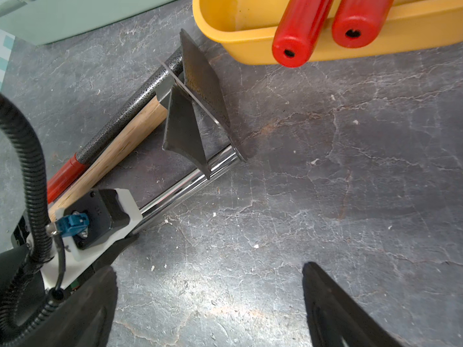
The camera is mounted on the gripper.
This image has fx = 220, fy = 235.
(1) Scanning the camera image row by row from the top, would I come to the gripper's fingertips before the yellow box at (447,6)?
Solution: No.
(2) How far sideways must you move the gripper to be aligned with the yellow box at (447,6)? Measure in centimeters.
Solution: It comes to 13.9 cm right.
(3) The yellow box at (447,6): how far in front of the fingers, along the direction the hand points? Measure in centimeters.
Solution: About 8.9 cm along the axis.
